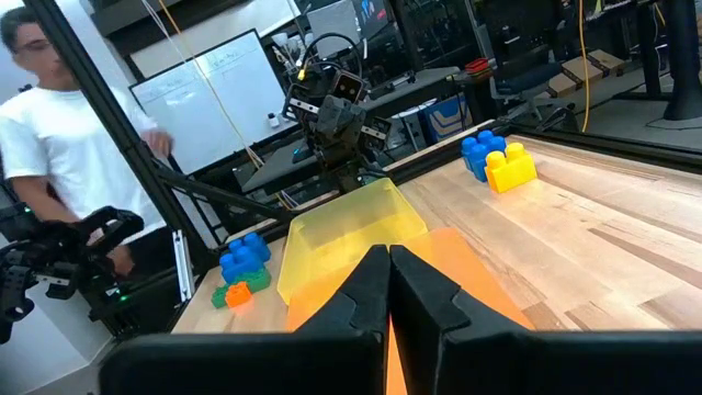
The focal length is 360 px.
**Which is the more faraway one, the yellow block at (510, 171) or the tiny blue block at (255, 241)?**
the tiny blue block

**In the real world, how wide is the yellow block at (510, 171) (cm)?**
6.9 cm

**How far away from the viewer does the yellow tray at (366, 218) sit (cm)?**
64.4 cm

